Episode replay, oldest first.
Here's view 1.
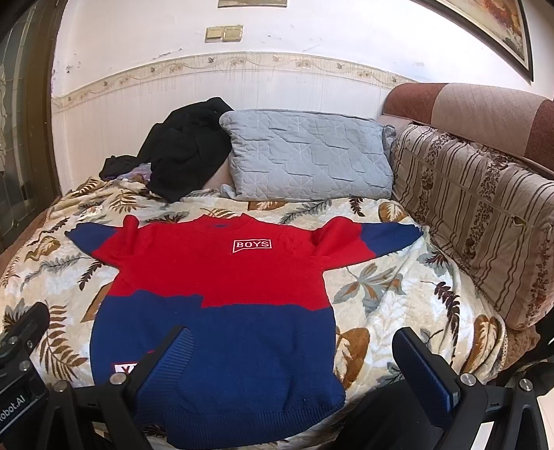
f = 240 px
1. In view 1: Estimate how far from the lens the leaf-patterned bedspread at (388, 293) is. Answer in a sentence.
The z-distance from the camera to the leaf-patterned bedspread at (388, 293) is 40.2 cm.
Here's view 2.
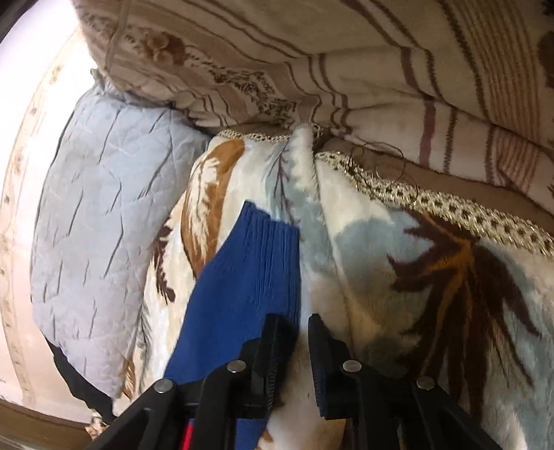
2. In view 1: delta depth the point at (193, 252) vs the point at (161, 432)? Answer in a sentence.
The point at (193, 252) is more remote from the camera than the point at (161, 432) by 30.0 cm.
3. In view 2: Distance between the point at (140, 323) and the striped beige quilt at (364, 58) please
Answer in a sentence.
distance from the point at (140, 323) to the striped beige quilt at (364, 58) is roughly 41.8 cm
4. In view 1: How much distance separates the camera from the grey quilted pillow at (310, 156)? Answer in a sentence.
Seen from the camera, the grey quilted pillow at (310, 156) lies at a depth of 77.4 cm.
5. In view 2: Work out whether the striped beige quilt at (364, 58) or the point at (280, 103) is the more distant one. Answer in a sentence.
Seen from the camera, of the striped beige quilt at (364, 58) and the point at (280, 103) the further one is the point at (280, 103).
